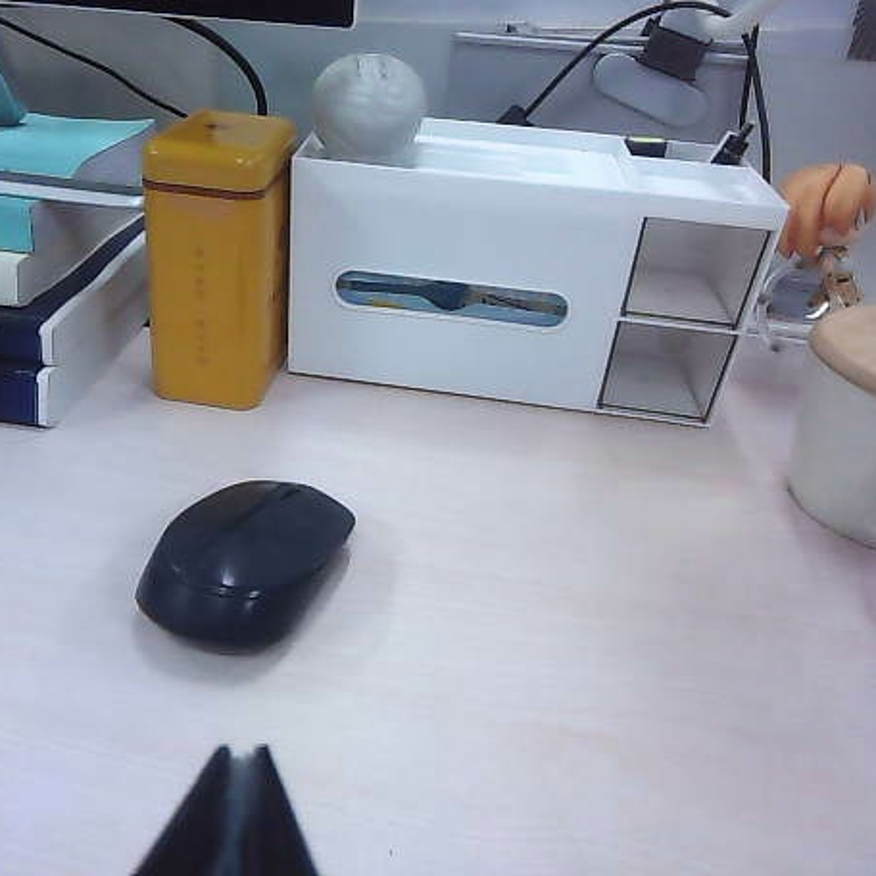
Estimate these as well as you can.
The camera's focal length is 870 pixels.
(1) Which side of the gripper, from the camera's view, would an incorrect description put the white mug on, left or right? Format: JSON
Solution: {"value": "left"}
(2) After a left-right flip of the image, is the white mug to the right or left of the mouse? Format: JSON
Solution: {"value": "left"}
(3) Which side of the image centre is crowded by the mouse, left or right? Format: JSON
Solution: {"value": "left"}
